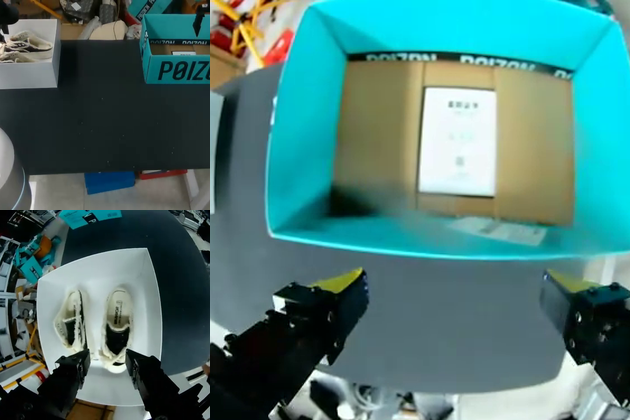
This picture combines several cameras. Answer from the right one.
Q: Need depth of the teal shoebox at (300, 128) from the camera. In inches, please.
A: 9.4 inches
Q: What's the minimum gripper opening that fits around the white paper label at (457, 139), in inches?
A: 4.4 inches
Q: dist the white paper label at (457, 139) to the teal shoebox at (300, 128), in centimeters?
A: 22.3 centimeters
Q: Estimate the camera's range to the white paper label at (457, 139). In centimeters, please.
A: 34.8 centimeters
